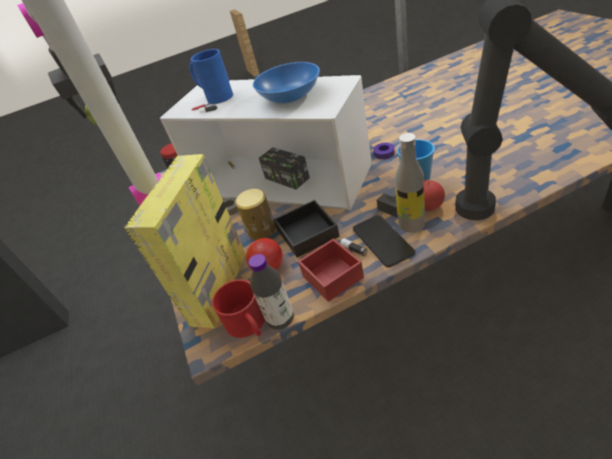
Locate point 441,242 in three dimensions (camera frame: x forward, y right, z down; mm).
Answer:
(920, 295, 29)

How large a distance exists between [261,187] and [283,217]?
0.198 metres

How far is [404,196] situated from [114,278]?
1.796 metres

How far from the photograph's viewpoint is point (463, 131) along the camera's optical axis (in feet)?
2.789

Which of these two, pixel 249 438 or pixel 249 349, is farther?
pixel 249 438

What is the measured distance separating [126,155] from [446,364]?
4.054 feet

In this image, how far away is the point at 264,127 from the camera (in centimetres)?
124.4

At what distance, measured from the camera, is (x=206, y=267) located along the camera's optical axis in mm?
843

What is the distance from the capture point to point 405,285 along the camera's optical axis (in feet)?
5.821

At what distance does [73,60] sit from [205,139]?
1.825ft

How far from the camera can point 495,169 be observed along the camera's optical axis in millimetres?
1065

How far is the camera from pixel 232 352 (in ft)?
2.692

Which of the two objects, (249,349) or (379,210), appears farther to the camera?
(379,210)

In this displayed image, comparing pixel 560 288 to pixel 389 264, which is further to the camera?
pixel 560 288

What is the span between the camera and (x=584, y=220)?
72.33 inches

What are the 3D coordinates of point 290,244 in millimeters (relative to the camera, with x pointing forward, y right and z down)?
(974, -36, 35)

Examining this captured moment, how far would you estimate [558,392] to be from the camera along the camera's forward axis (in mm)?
1343

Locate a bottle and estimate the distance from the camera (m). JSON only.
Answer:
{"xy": [270, 294], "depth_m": 0.766}

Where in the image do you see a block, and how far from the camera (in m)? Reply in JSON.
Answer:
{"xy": [387, 204], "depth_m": 1.002}

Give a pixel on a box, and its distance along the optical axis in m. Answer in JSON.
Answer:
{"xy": [284, 167], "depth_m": 1.129}

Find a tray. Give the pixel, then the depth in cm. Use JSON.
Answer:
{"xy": [330, 268], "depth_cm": 92.7}
